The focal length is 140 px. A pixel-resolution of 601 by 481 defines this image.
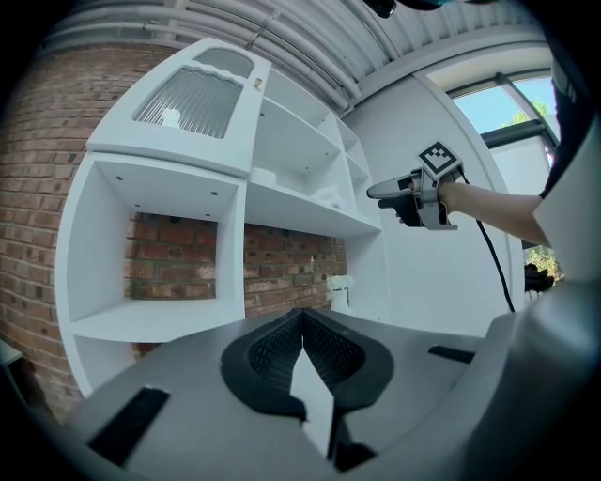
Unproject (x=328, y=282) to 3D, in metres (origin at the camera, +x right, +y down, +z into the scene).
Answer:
(0.115, 0.175, 0.574)

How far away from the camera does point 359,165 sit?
0.639m

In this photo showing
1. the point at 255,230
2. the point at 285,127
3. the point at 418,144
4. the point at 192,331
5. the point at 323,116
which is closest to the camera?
the point at 192,331

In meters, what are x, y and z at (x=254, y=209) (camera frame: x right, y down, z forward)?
(-0.126, -0.086, 0.368)

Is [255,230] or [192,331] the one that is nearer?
[192,331]

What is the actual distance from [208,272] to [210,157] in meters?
0.375

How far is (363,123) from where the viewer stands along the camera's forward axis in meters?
1.059

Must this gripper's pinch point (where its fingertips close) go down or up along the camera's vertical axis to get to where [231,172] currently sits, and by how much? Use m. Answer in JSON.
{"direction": "up", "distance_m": 0.171}

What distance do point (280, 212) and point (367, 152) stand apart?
1.129 metres

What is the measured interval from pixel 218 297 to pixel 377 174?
1244mm

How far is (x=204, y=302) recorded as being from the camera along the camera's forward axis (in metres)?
0.314

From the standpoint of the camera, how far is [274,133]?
44.5 centimetres

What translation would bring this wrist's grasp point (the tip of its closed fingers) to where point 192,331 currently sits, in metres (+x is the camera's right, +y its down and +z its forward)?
(-0.156, 0.071, 0.037)

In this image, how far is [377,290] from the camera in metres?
0.665

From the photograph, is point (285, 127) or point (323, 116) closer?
point (285, 127)

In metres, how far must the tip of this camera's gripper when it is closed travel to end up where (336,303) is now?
0.516

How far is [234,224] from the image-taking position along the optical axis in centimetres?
21.9

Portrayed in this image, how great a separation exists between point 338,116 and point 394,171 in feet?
2.605

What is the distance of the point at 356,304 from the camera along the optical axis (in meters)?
0.750

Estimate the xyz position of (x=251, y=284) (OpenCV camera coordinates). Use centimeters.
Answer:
(-18.9, 16.7, 51.3)

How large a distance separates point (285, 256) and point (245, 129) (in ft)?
1.674

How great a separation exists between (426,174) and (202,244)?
2.001ft

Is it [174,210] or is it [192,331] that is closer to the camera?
[192,331]

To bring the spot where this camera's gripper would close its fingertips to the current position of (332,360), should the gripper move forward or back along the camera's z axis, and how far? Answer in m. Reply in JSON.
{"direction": "back", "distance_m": 0.040}

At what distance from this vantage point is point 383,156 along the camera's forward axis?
935 mm

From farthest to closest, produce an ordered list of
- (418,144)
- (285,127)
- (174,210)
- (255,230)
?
(418,144) → (255,230) → (285,127) → (174,210)

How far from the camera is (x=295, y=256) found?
2.235ft
